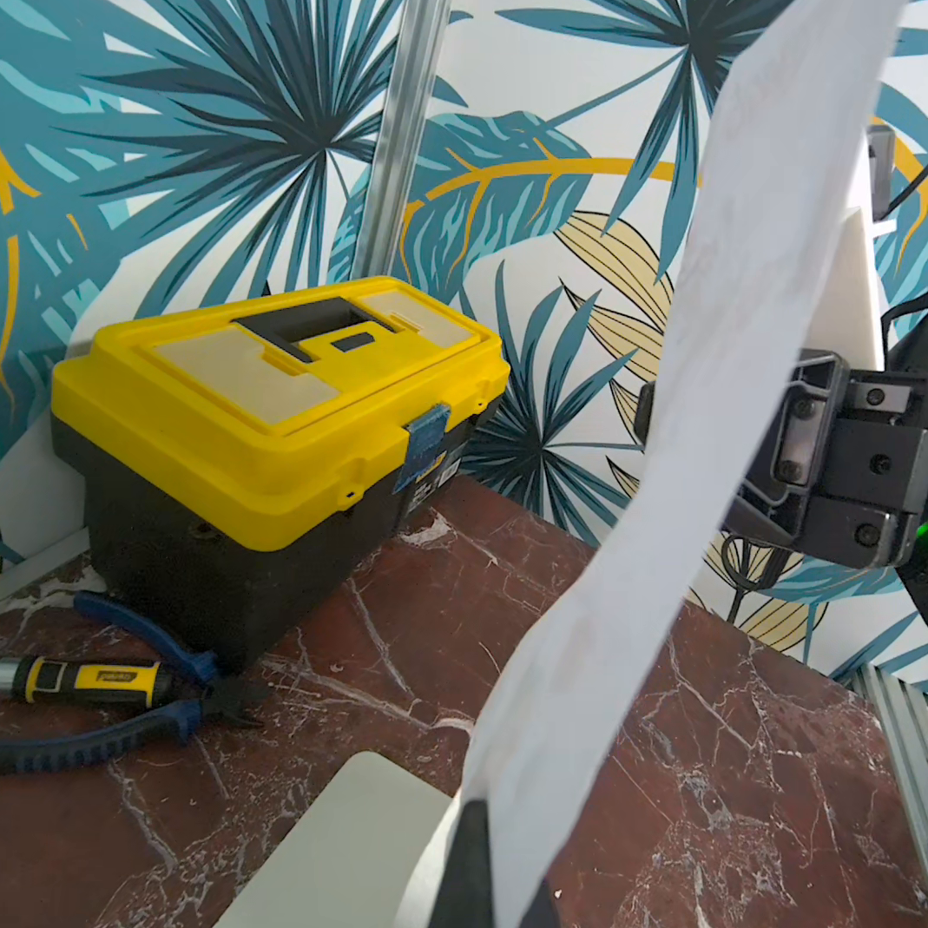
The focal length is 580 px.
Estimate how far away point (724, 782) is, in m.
0.493
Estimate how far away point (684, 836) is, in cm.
44.1
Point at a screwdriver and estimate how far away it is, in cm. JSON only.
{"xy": [32, 678], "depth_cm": 33.8}
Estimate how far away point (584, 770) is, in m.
0.076
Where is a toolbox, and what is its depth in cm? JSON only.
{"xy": [258, 429], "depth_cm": 33.0}
